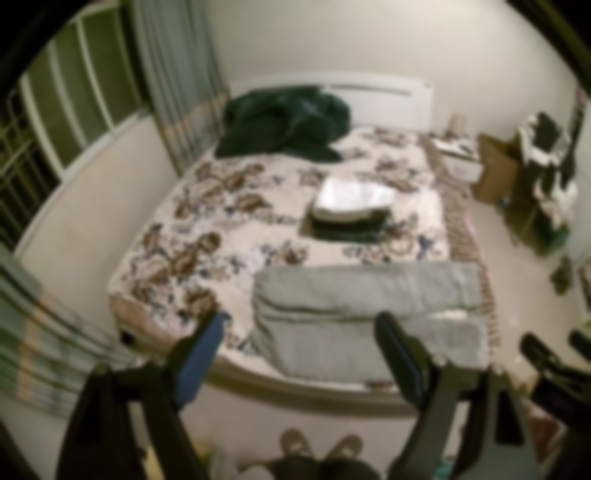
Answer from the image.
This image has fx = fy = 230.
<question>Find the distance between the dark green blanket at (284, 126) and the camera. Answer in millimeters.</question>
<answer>1225 mm.</answer>
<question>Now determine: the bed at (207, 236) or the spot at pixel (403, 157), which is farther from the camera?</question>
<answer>The spot at pixel (403, 157).</answer>
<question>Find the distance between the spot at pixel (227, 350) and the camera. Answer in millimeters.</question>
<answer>694 mm.</answer>
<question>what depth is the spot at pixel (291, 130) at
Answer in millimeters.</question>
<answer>1212 mm.</answer>
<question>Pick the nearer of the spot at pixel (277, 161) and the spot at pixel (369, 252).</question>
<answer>The spot at pixel (369, 252).</answer>
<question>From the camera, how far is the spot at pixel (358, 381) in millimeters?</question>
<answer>591 mm.</answer>
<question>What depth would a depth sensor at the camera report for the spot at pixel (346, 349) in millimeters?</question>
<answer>649 mm.</answer>
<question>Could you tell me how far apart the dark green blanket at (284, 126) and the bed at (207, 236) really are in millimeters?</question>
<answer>808 mm.</answer>
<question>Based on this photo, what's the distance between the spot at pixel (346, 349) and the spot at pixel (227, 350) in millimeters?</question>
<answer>390 mm.</answer>
